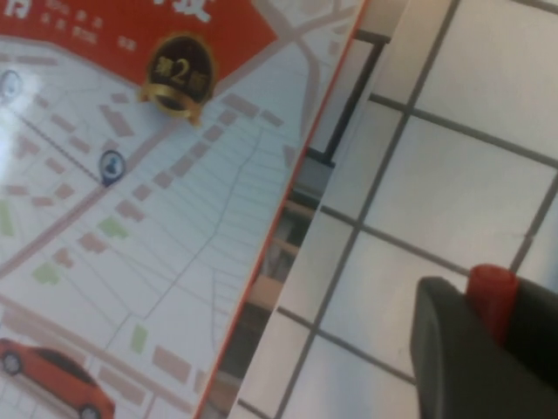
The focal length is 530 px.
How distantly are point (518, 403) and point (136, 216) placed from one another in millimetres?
145

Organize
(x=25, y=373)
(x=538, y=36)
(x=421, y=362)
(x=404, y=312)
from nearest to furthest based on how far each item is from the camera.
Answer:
(x=421, y=362) < (x=538, y=36) < (x=404, y=312) < (x=25, y=373)

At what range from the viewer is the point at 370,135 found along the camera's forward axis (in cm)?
17.3

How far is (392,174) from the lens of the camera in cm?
17.2

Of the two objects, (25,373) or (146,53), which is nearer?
(146,53)

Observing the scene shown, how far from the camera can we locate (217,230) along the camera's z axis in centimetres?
17.8

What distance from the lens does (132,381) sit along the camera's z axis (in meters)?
0.194

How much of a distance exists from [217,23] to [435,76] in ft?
0.231

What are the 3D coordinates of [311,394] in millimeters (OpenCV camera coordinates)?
(14, 64, 189)

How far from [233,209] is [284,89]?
4.2cm

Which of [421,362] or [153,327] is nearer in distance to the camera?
[421,362]

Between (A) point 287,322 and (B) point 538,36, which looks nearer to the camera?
(B) point 538,36

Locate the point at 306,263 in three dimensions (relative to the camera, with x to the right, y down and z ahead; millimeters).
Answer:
(12, 17, 185)

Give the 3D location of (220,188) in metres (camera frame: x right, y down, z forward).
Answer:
(-0.017, -0.009, 0.175)

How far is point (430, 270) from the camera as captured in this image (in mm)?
171

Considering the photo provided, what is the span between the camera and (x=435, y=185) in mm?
168

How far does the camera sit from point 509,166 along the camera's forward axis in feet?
0.524

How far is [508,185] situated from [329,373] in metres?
0.087

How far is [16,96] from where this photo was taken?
0.666ft

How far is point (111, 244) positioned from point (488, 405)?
15.1 centimetres

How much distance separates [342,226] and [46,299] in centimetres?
11.8

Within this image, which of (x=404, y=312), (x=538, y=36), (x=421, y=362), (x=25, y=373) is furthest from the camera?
(x=25, y=373)

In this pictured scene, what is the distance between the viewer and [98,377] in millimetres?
198
